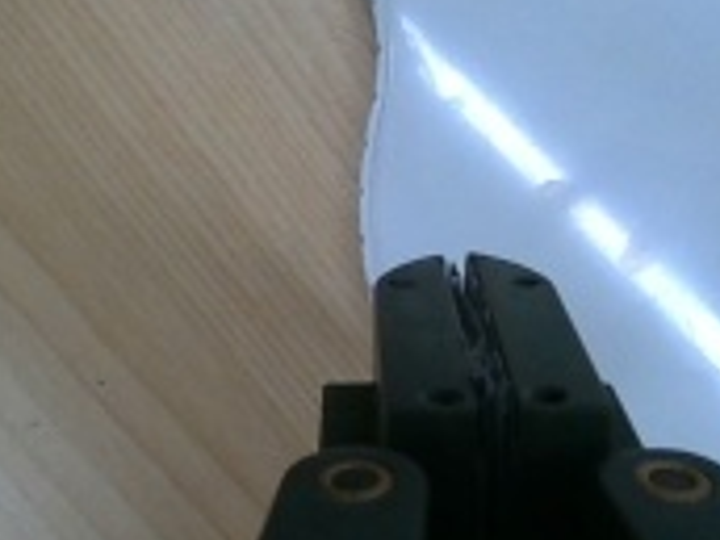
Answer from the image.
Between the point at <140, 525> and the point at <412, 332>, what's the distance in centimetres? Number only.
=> 12.7
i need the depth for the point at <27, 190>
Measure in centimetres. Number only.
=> 21.2
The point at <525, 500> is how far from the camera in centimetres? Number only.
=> 8.2
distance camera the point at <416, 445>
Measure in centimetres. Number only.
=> 8.2
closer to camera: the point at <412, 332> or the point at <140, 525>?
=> point at <412, 332>
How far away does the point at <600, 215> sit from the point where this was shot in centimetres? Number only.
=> 18.5
